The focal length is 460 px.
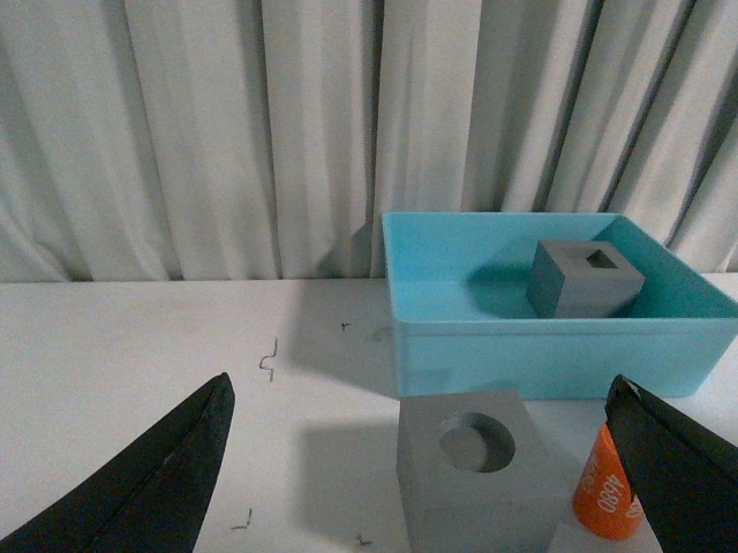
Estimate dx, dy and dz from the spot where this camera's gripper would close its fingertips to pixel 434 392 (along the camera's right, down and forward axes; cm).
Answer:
(5.3, 8.2, 33.4)

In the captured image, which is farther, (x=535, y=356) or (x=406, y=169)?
(x=406, y=169)

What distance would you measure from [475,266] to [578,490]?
332 mm

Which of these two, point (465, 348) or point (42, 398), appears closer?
point (465, 348)

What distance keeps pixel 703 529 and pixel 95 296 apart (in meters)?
0.67

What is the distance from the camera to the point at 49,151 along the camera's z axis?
0.51 m

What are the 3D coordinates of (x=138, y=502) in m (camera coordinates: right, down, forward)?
(-0.034, 0.032, 0.067)

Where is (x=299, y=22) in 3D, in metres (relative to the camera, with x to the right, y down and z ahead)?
(-0.068, -0.255, 0.446)

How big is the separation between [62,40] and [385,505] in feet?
1.72

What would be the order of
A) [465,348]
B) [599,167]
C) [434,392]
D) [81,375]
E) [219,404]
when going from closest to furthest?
1. [219,404]
2. [465,348]
3. [434,392]
4. [81,375]
5. [599,167]

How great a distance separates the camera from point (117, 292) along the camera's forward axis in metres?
0.61

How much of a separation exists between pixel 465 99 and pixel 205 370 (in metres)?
0.41

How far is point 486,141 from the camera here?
0.56m

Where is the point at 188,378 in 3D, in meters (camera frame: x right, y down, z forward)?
(-0.185, 0.098, 0.472)

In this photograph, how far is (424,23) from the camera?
45.0 centimetres

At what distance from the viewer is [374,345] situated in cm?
52.0

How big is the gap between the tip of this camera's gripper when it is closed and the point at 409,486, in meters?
0.24

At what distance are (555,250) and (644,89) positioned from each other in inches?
8.30

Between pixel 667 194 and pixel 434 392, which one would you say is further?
pixel 667 194

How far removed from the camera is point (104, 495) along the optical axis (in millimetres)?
65

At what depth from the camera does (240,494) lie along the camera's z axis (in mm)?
359

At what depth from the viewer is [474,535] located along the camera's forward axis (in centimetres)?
28.7

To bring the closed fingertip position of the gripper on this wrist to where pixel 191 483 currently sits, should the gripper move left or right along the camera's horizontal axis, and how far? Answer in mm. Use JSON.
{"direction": "left", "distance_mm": 41}

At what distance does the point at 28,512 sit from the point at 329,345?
0.965ft

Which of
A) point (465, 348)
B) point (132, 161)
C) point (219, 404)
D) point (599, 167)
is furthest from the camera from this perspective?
point (599, 167)

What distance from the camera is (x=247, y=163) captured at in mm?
539

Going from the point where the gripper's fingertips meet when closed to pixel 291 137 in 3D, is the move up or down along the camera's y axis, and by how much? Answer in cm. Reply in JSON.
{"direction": "up", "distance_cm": 18.4}
